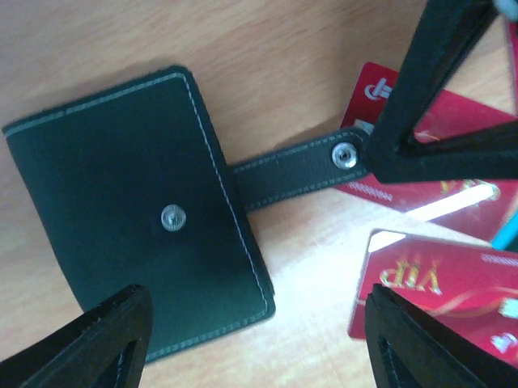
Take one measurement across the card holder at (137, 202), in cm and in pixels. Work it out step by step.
True size ≈ 10.4 cm
Edge pixels: (161, 71), (254, 321)
Size in pixels = √((254 - 161)² + (321 - 71)²) = 267 px
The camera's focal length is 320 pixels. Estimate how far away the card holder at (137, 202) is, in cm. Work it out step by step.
Distance from the camera = focal length × true size / size in pixels = 320 × 10.4 / 267 = 12.5 cm
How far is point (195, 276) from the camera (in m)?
0.123
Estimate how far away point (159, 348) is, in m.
0.126
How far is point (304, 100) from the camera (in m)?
0.131
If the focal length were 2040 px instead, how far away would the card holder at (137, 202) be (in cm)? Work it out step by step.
Distance from the camera = focal length × true size / size in pixels = 2040 × 10.4 / 267 = 79.5 cm
